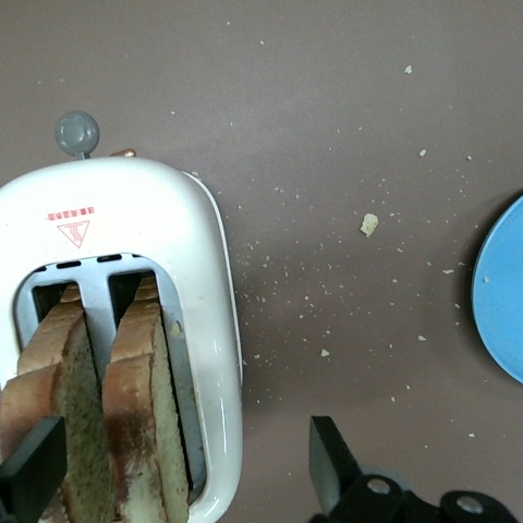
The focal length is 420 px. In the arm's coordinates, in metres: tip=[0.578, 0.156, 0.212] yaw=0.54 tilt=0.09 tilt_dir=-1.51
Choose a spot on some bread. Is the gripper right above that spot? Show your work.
Bread: pixel (144, 446)
Where the gripper would land: (199, 366)
Offset right in the picture ≈ -0.015 m
Offset up in the picture ≈ -0.002 m
Picture right, in the arm's axes = (cos(yaw), sin(yaw)) = (cos(0.54), sin(0.54)) = (0.858, 0.514)
Picture up, in the arm's axes = (-sin(yaw), cos(yaw)) = (-0.514, 0.858)
Move = offset right × picture right + offset up × picture up = -0.015 × (0.858, 0.514) + (-0.002) × (-0.514, 0.858) = (-0.012, -0.009) m
Target = tip + move = (0.578, 0.156) + (-0.012, -0.009) = (0.566, 0.147) m
Length of the move = √((-0.012)² + (-0.009)²) = 0.015 m
Lined up (within 0.02 m)? 0.015 < 0.02, so yes
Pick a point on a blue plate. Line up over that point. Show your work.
Blue plate: pixel (518, 267)
Where the gripper would land: (199, 366)
Offset right in the picture ≈ 0.267 m
Offset up in the picture ≈ 0.022 m
Picture right, in the arm's axes = (cos(yaw), sin(yaw)) = (cos(0.54), sin(0.54)) = (0.858, 0.514)
Picture up, in the arm's axes = (-sin(yaw), cos(yaw)) = (-0.514, 0.858)
Move = offset right × picture right + offset up × picture up = 0.267 × (0.858, 0.514) + 0.022 × (-0.514, 0.858) = (0.218, 0.156) m
Target = tip + move = (0.578, 0.156) + (0.218, 0.156) = (0.796, 0.312) m
Length of the move = √(0.218² + 0.156²) = 0.268 m
Lined up to begin with (within 0.02 m)? 0.268 ≥ 0.02, so no
